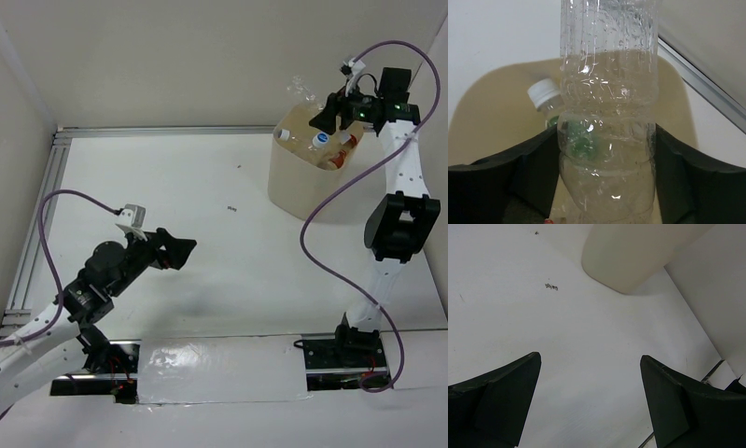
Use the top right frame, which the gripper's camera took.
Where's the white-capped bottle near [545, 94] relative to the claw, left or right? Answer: I'd say left.
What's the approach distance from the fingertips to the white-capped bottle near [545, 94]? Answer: Roughly 46mm ahead of the tips.
